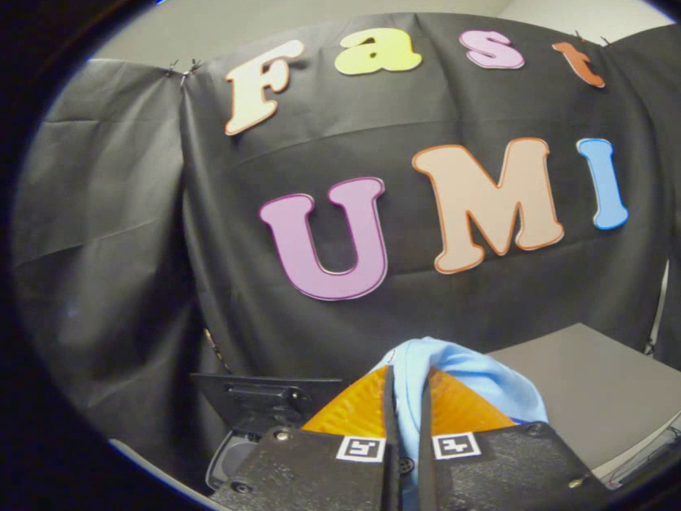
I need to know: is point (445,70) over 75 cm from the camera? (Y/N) N
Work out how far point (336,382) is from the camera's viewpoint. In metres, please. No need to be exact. The camera is 0.38 m from point (336,382).
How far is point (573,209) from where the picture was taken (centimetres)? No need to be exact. About 45 cm.
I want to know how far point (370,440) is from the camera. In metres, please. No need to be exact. 0.07 m from the camera.
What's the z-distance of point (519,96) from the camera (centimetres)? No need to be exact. Somewhere near 44 cm.
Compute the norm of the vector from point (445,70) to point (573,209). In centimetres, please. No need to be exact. About 52 cm, straight-line.
